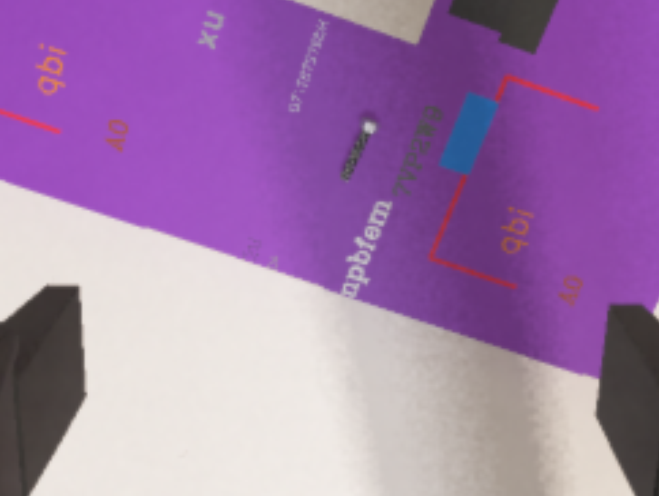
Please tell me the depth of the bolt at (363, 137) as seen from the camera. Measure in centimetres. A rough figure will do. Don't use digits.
twenty-four centimetres
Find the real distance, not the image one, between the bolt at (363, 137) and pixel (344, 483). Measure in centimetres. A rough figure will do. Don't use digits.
thirteen centimetres
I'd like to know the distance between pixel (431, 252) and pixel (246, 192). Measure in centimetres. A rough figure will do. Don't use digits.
six centimetres
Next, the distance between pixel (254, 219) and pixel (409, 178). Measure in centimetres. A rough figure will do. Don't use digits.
five centimetres
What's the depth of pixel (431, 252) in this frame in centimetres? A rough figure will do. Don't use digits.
twenty-six centimetres
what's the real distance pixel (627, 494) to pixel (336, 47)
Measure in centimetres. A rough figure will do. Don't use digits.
eighteen centimetres
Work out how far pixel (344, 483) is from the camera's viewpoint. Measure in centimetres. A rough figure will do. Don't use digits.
thirty-one centimetres
